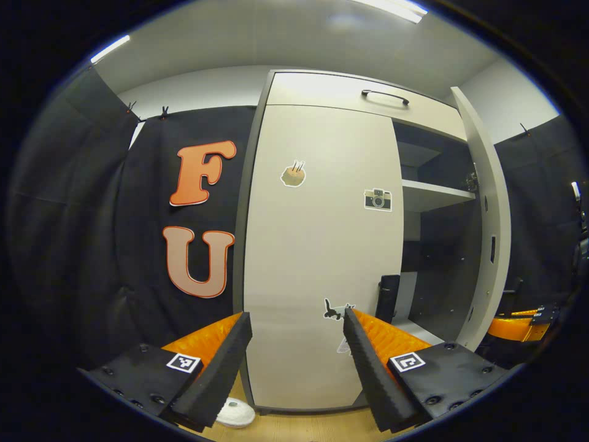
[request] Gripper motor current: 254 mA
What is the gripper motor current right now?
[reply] The gripper motor current is 254 mA.
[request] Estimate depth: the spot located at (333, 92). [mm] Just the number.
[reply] 332
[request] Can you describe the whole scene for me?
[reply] A two-fingered gripper with orange parts and printed square markers faces a tall pale cabinet with stickers on its front. The cabinet's right-hand door is open, showing shelves inside. Dark cloth hangs to either side, with large letters F and U on the left.
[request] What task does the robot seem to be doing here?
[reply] It seems to be opening or closing a cabinet, though the photo alone doesn't show which.
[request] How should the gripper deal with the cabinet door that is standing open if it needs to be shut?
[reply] Push it gently until closed.
